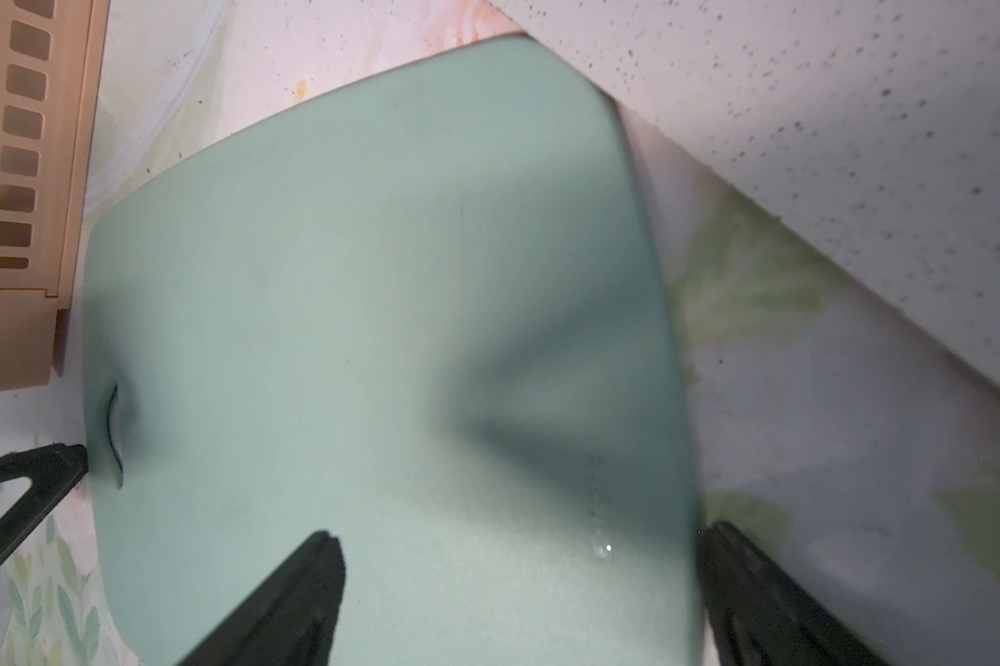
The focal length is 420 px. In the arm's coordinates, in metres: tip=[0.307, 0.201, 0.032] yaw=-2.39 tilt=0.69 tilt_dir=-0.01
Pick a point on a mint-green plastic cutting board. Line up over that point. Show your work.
Mint-green plastic cutting board: at (379, 333)
Going straight down, the gripper lands at: (558, 506)
Offset right in the image ≈ -0.061 m
Offset up in the image ≈ 0.038 m
Image right, in the arm's axes = (cos(yaw), sin(yaw)) = (cos(-2.39), sin(-2.39)) = (-0.731, -0.683)
Image up, in the arm's axes = (-sin(yaw), cos(yaw)) = (0.683, -0.731)
Move = offset right × image right + offset up × image up = -0.061 × (-0.731, -0.683) + 0.038 × (0.683, -0.731) = (0.071, 0.014) m
Target = tip + move = (0.307, 0.201) + (0.071, 0.014) = (0.378, 0.215) m
Distance to move = √(0.071² + 0.014²) = 0.072 m
Lined up to begin with (within 0.02 m)? 0.072 ≥ 0.02, so no
